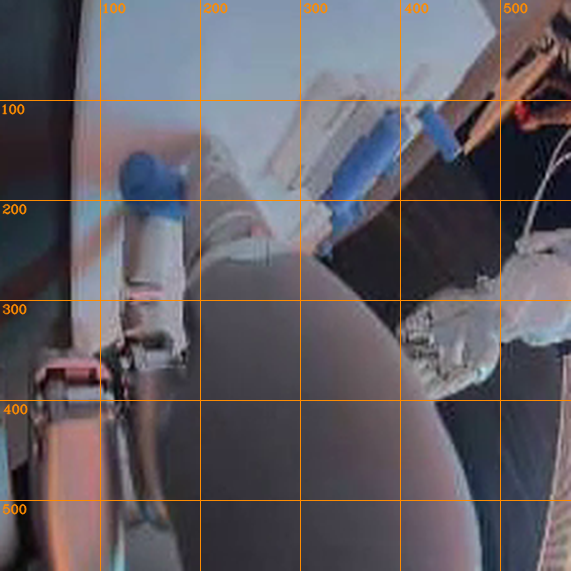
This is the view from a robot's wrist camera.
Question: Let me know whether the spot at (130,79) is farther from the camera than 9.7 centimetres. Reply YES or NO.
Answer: NO

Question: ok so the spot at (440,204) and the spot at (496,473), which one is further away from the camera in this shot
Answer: The spot at (440,204)

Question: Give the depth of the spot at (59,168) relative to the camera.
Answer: 8.1 centimetres

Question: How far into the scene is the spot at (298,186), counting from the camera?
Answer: 18.8 centimetres

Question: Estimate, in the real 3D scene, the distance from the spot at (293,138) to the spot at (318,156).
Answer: 1.6 centimetres

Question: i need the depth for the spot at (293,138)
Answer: 16.9 centimetres

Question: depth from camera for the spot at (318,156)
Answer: 17.7 centimetres

